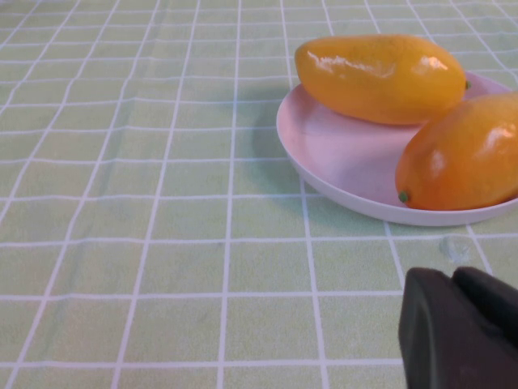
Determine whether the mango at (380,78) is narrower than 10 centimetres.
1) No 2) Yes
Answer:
2
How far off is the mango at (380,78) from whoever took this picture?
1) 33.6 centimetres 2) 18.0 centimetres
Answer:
1
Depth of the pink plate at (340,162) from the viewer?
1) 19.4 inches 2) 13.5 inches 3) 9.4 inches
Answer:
2
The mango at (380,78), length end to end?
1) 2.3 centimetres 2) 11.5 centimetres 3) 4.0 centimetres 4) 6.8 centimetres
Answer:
2
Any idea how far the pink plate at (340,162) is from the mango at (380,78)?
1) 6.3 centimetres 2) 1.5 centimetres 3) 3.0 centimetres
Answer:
1
